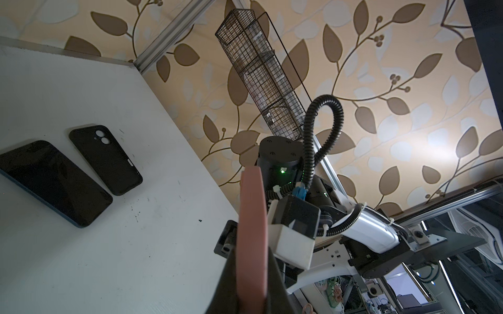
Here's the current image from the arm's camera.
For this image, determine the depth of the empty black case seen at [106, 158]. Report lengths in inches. Estimated at 14.9 inches.
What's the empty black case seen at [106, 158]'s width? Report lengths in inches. I'd say 3.0 inches.
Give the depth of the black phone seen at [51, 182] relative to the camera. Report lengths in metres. Roughly 0.285 metres from the viewpoint.
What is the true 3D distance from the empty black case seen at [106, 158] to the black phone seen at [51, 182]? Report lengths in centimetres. Around 10.1 centimetres.
